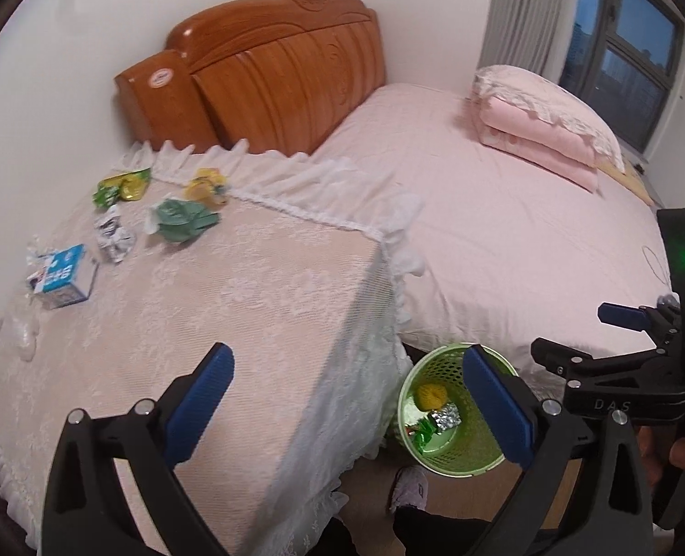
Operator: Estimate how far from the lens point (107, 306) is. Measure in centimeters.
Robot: 24.8
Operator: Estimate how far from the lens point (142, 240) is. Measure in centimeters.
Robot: 30.2
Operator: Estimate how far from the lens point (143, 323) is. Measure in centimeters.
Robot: 23.6
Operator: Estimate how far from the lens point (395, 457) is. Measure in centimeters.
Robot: 84.2
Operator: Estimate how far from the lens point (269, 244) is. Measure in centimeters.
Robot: 28.6
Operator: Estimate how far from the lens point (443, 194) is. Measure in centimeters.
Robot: 80.8
